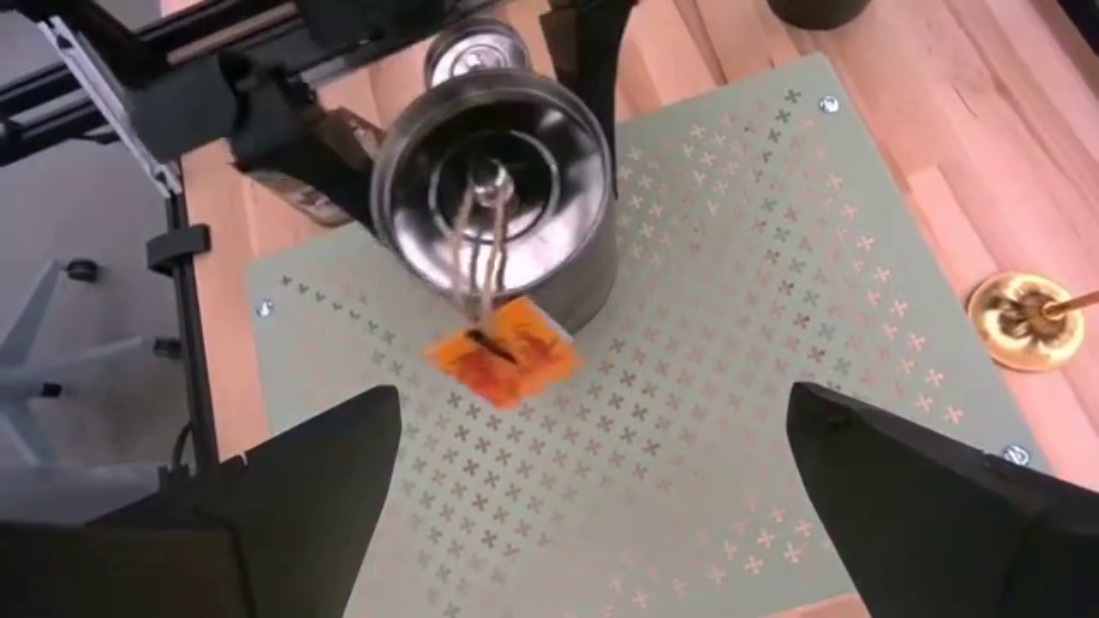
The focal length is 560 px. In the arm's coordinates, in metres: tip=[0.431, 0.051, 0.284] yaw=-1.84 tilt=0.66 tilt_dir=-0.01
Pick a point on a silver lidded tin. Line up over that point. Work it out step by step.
Silver lidded tin: at (498, 181)
Where the gripper would land: (633, 440)
Offset right in the picture ≈ -0.031 m
Offset up in the picture ≈ 0.072 m
Picture right, in the arm's axes = (cos(yaw), sin(yaw)) = (cos(-1.84), sin(-1.84)) = (-0.266, -0.964)
Picture up, in the arm's axes = (-sin(yaw), cos(yaw)) = (0.964, -0.266)
Move = offset right · picture right + offset up · picture up = -0.031 · (-0.266, -0.964) + 0.072 · (0.964, -0.266) = (0.078, 0.011) m
New position = tip + move = (0.431, 0.051) + (0.078, 0.011) = (0.509, 0.062) m
Distance to move = √(0.078² + 0.011²) = 0.079 m
Lined up already (within 0.02 m)? 0.079 ≥ 0.02, so no
